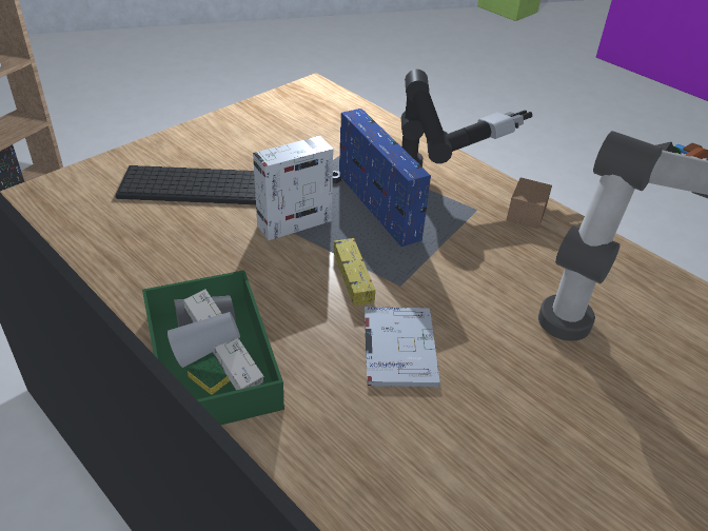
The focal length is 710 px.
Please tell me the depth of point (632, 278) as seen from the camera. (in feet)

5.1 feet

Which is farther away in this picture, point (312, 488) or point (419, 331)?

point (419, 331)

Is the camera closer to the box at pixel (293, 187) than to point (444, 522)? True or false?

false

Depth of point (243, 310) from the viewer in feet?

4.7 feet

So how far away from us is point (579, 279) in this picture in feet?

4.3 feet

